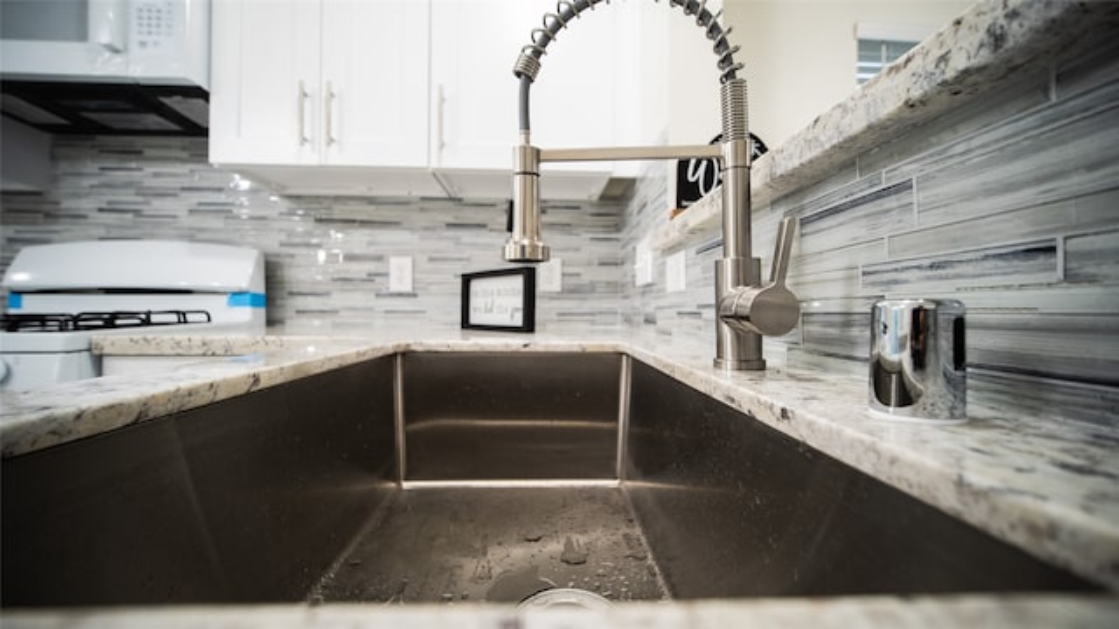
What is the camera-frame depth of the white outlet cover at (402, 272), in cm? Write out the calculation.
Edge pixels: (400, 255), (400, 293)
Actual size across the line of sight ≈ 14.3 cm
Size in the image = 293 − 255 = 38 px
Focal length ≈ 480 px
Depth = focal length × actual size ÷ size in the image = 480 × 14.3 ÷ 38 = 180.6 cm
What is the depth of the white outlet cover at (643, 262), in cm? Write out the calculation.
Edge pixels: (644, 238), (643, 286)
Actual size across the line of sight ≈ 14.8 cm
Size in the image = √((644 − 643)² + (286 − 238)²) = 48 px
Depth = focal length × actual size ÷ size in the image = 480 × 14.8 ÷ 48 = 148.0 cm
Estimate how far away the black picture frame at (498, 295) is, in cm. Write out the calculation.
Edge pixels: (460, 299), (536, 299)
Actual size across the line of sight ≈ 23.0 cm
Size in the image = 536 − 460 = 76 px
Depth = focal length × actual size ÷ size in the image = 480 × 23.0 ÷ 76 = 145.3 cm
